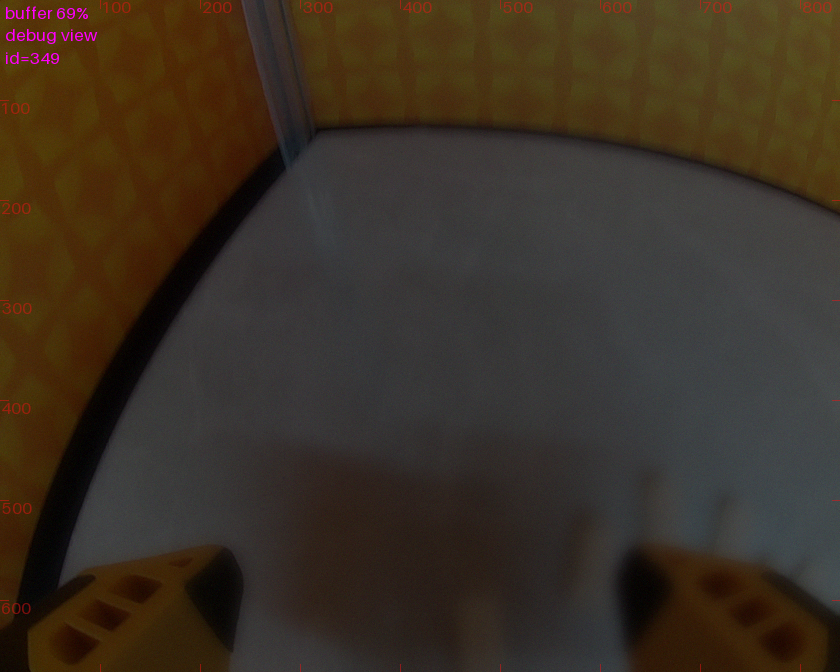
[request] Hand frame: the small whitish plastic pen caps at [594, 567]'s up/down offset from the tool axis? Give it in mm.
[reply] Viewed through the wrist-mounted camera, the small whitish plastic pen caps at [594, 567] is displaced vertically from the gripper's boresight by 64 mm down.
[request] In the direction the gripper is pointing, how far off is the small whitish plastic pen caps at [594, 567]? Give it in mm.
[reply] The forward distance from the fingertips along the approach axis to the small whitish plastic pen caps at [594, 567] is 31 mm.
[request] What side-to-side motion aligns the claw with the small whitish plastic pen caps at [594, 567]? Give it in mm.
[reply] Lining my fingers up with the small whitish plastic pen caps at [594, 567] takes a sideways move of 78 mm right.
